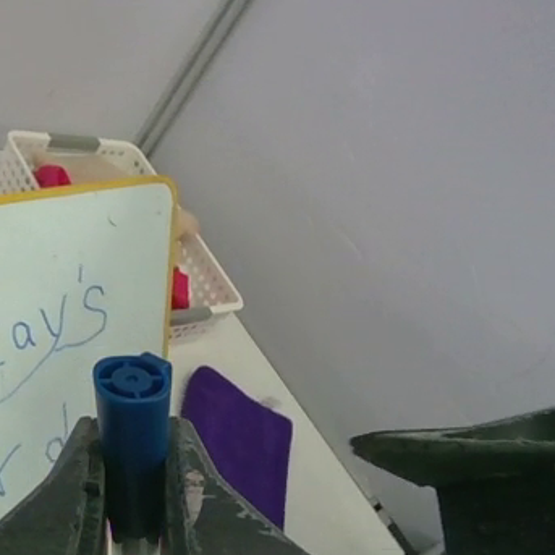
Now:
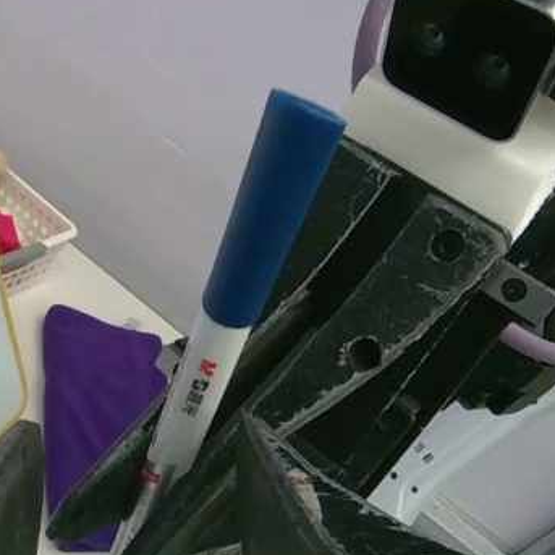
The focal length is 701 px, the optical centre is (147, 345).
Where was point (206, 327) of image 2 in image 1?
moved
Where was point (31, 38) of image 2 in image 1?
[249, 119]
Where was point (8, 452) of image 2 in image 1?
on the gripper
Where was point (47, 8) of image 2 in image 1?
[271, 98]
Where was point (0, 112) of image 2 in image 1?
[202, 177]
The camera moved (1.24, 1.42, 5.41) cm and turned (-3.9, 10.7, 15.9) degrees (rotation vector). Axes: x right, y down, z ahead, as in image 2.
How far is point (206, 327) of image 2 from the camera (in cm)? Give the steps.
Same point in image 1: it moved, so can't triangulate
Depth ≈ 12.6 cm
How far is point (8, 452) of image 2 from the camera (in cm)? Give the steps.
Same point in image 1: it moves with the camera, so can't triangulate
Depth ≈ 11.8 cm
